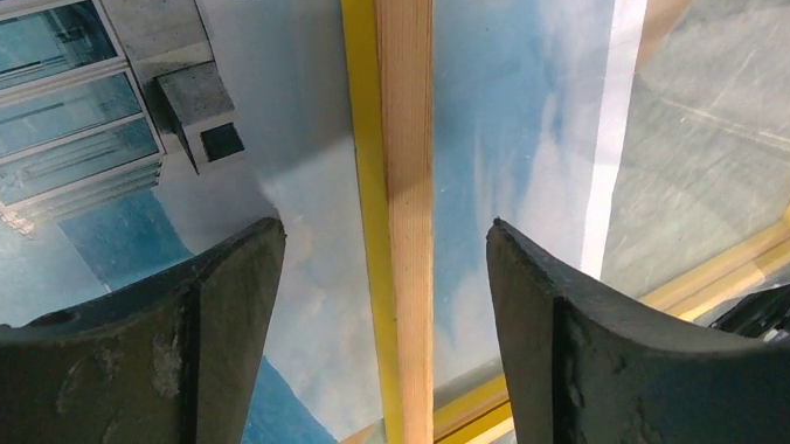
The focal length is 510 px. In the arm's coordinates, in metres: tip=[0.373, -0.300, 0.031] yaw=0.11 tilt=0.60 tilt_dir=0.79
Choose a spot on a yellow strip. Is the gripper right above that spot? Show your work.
Yellow strip: pixel (369, 129)
Where the gripper would land: (363, 205)
Gap right in the picture ≈ 0.001 m
Gap up in the picture ≈ 0.028 m
Picture right, in the arm's axes = (cos(yaw), sin(yaw)) = (cos(0.11), sin(0.11)) = (0.994, 0.110)
Picture up, in the arm's axes = (-sin(yaw), cos(yaw)) = (-0.110, 0.994)
Move = gap right · picture right + gap up · picture up = 0.001 · (0.994, 0.110) + 0.028 · (-0.110, 0.994) = (-0.002, 0.028) m
New position = tip + move = (0.373, -0.300) + (-0.002, 0.028) = (0.371, -0.272) m
Distance to move = √((-0.002)² + 0.028²) = 0.028 m
Lined up (within 0.02 m)? 0.028 ≥ 0.02, so no
